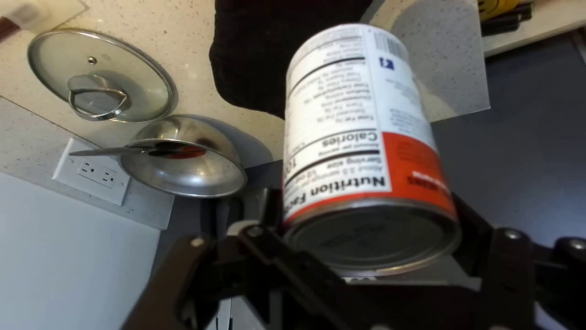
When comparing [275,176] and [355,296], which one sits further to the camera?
[275,176]

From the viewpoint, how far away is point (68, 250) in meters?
0.559

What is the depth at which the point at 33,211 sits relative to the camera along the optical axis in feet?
1.730

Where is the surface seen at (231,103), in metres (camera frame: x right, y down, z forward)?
(-0.082, -0.081, 0.431)

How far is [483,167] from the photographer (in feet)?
1.480

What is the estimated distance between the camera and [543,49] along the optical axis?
47.2 cm

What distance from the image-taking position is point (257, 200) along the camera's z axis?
61.0cm

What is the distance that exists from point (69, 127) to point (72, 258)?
219mm

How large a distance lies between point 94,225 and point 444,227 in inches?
25.02

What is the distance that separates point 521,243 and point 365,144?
0.062m

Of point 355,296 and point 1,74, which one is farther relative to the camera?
point 1,74

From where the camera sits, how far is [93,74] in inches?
17.19

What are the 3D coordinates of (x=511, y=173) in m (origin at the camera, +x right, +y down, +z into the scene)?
(0.278, 0.009, 0.433)

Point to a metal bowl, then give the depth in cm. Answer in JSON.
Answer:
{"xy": [197, 176], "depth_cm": 59.6}

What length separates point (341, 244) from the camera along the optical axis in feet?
0.464

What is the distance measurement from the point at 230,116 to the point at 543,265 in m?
0.462

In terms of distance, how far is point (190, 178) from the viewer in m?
0.597

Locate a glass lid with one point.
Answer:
[110, 67]

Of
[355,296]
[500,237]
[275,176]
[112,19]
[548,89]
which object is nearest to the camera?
[355,296]
